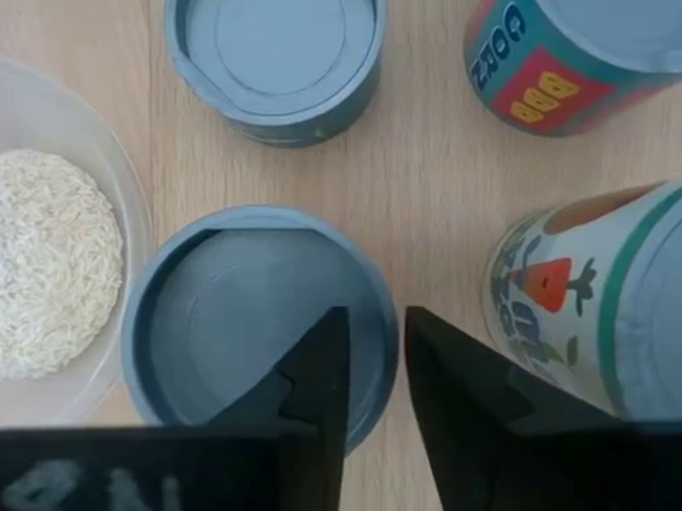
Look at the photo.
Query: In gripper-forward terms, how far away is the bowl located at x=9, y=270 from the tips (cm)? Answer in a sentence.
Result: Along the tool axis, the bowl located at x=9, y=270 sits beyond the tool tip by 9.1 centimetres.
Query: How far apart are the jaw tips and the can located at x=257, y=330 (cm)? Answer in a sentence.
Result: From the fingertips, the distance to the can located at x=257, y=330 comes to 3.0 centimetres.
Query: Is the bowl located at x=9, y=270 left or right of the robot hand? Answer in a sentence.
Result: Compared with the jaws, the bowl located at x=9, y=270 is off to the left.
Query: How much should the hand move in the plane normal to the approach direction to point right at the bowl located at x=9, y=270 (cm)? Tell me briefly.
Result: Move 15.4 centimetres to the left and 2.1 centimetres down.
